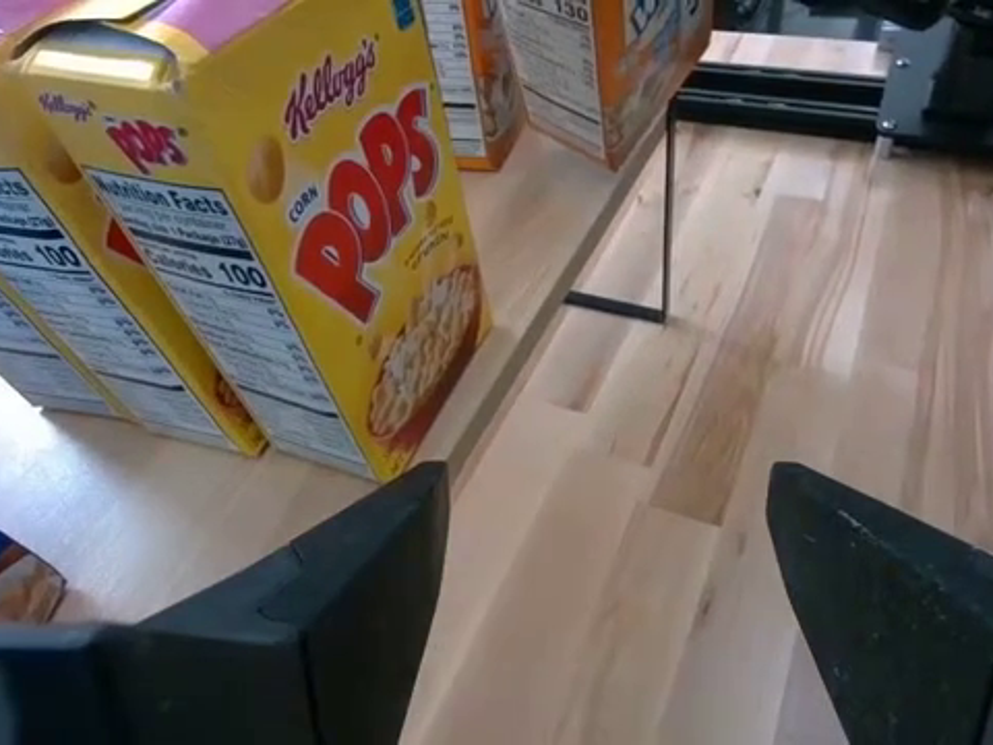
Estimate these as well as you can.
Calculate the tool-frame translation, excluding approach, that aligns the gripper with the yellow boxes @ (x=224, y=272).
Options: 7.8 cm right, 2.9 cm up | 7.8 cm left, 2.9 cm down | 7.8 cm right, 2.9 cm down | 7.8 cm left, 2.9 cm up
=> 7.8 cm left, 2.9 cm up
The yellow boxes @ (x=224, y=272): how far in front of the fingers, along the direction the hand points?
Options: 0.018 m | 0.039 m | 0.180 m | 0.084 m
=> 0.039 m
